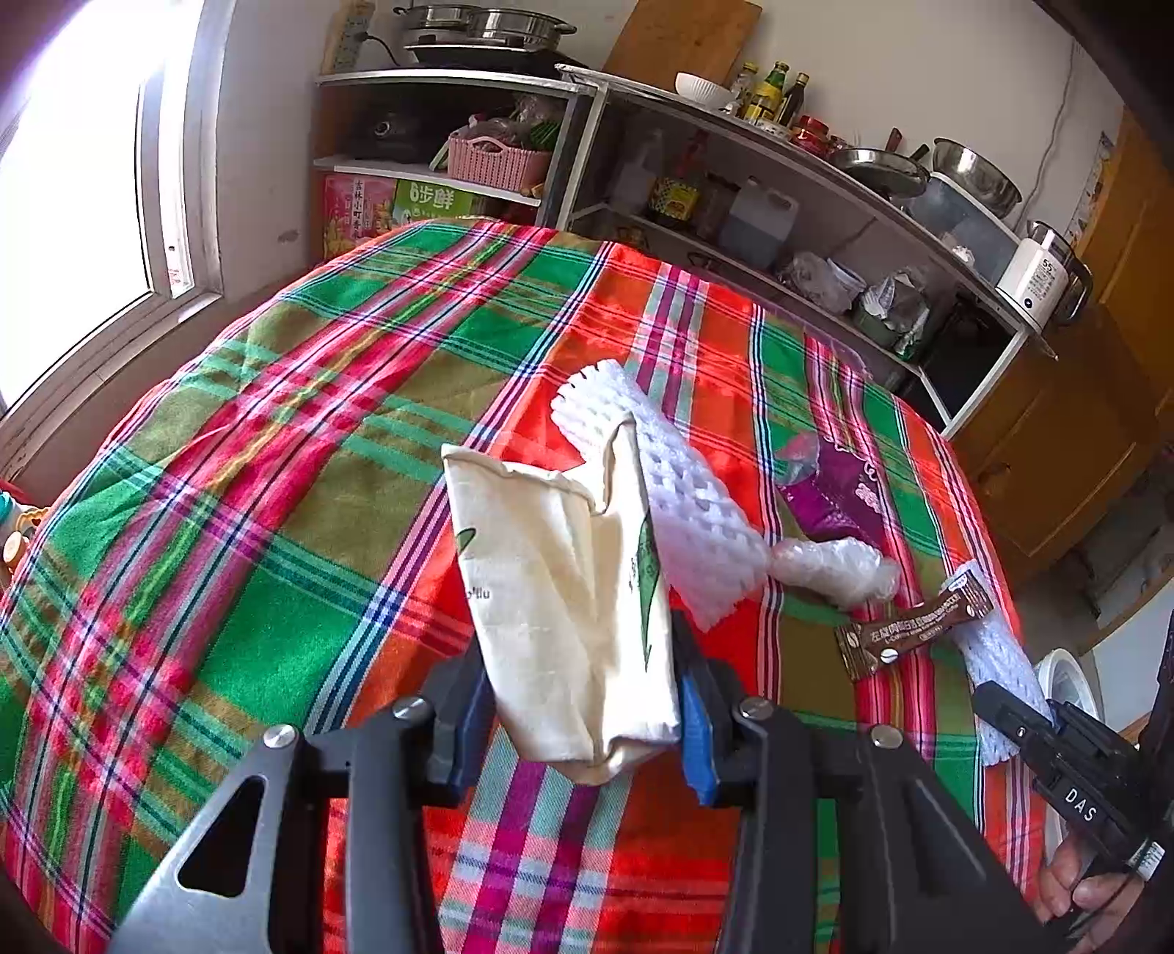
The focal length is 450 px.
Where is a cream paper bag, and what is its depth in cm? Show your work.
Position in the image: (556, 555)
Endpoints: (475, 624), (666, 587)
Size in the image = sqrt((666 - 475)^2 + (624 - 587)^2) = 195 px
Physical size ≈ 4.3 cm
Depth = focal length * physical size / size in the image = 450 * 4.3 / 195 = 9.9 cm
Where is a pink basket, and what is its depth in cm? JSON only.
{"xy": [483, 160], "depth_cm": 70.3}
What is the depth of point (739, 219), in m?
0.894
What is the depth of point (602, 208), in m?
0.957
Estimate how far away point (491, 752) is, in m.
0.113
